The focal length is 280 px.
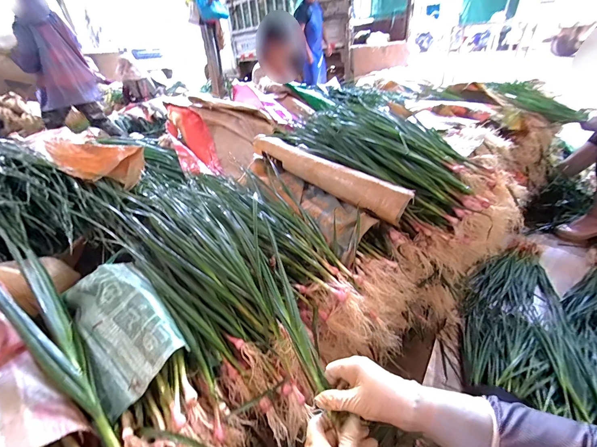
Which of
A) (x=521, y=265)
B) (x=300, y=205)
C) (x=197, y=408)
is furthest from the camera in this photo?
(x=521, y=265)

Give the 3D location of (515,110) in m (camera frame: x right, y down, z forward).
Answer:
(0.913, -0.475, 1.184)

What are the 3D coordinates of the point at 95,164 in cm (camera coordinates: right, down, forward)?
(-50.9, -14.8, 70.7)

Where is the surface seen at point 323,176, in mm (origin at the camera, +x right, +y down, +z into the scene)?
(62, -118, 699)

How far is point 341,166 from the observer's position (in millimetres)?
702

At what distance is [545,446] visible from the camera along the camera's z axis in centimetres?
28.9

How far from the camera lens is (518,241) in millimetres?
1388

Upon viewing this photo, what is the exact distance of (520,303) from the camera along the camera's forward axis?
1.078 meters

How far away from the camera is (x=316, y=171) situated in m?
0.712

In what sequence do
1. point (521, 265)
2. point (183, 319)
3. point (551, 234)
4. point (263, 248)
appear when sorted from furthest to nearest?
1. point (551, 234)
2. point (521, 265)
3. point (263, 248)
4. point (183, 319)

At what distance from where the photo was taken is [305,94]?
143.7cm

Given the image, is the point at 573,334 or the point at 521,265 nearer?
the point at 573,334

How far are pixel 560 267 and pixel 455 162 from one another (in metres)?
1.049

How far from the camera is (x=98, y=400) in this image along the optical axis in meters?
0.374

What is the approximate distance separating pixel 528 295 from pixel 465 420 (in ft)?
3.576

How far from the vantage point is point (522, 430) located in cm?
30.1

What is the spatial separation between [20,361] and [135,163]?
0.485m

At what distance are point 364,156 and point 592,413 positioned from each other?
0.816m

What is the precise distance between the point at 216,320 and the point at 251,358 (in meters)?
0.091

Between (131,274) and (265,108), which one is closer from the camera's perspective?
(131,274)

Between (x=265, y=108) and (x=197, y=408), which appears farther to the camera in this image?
(x=265, y=108)

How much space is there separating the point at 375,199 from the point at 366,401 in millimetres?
403

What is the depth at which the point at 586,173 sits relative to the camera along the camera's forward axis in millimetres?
1926
